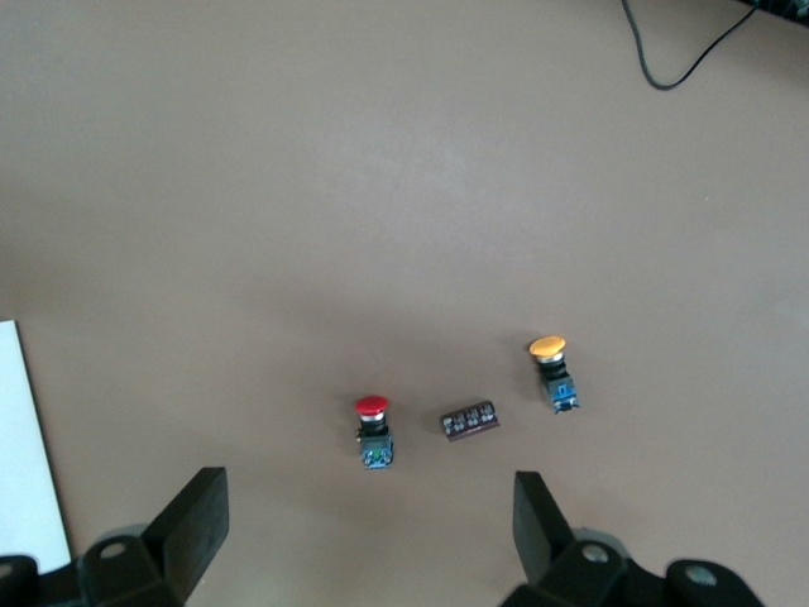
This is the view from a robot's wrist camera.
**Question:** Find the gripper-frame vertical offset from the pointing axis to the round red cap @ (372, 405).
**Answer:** You'd move 9.9 centimeters down.

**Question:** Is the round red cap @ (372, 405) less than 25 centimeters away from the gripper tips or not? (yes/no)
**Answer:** No

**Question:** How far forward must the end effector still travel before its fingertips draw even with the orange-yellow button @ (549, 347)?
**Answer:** Around 37.0 centimeters forward.

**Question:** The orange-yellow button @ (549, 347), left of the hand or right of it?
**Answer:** From what I can see, right.

